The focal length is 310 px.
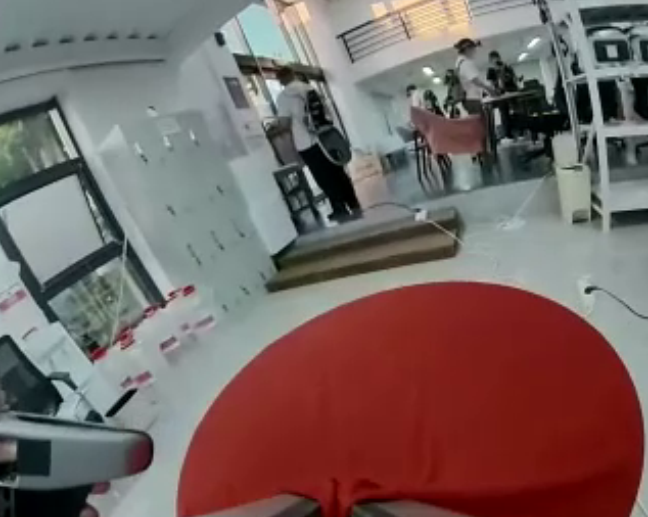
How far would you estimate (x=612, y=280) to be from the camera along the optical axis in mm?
1191

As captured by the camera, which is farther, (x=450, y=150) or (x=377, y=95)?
(x=377, y=95)

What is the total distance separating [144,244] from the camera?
8.267ft

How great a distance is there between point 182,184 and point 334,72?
170.46 inches

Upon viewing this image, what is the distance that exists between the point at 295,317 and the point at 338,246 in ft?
2.971

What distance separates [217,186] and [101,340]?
1.651m

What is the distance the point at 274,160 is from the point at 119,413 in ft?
11.664

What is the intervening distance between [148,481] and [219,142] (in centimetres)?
279.3

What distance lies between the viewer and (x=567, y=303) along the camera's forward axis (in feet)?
3.925

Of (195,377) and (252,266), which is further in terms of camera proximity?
(252,266)

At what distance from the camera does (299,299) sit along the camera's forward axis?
250.8cm

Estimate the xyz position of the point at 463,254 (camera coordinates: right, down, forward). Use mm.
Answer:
(972, -61, 2093)

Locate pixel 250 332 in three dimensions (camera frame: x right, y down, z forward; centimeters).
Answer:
(-57.6, 55.0, 231.7)

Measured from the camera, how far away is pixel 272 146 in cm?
429.8

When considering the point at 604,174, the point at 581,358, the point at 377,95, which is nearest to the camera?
the point at 581,358

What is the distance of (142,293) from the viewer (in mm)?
2714

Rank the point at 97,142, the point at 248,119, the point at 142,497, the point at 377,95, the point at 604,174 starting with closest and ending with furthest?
the point at 142,497 → the point at 604,174 → the point at 97,142 → the point at 248,119 → the point at 377,95

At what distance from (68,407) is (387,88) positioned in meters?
6.023

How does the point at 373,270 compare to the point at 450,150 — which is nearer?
the point at 373,270

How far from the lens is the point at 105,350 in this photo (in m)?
1.826

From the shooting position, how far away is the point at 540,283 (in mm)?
1421

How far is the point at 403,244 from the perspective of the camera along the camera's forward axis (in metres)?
2.437

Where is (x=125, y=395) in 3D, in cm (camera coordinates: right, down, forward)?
(-126.4, 77.7, 162.4)
